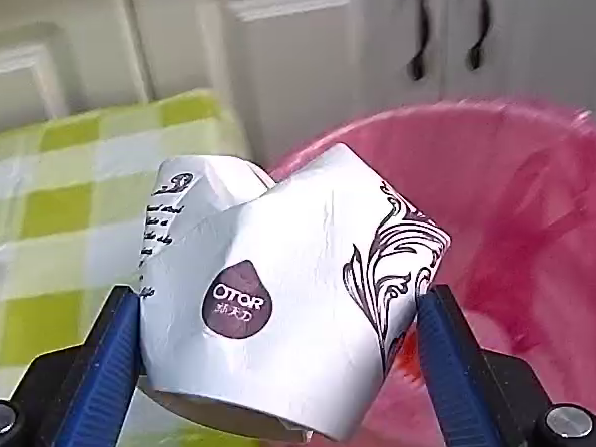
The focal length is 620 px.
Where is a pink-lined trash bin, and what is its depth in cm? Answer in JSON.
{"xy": [573, 264], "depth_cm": 37.4}
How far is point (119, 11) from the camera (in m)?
0.528
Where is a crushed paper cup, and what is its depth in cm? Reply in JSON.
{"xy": [277, 295], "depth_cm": 10.0}
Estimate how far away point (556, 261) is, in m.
0.389
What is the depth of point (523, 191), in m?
0.383
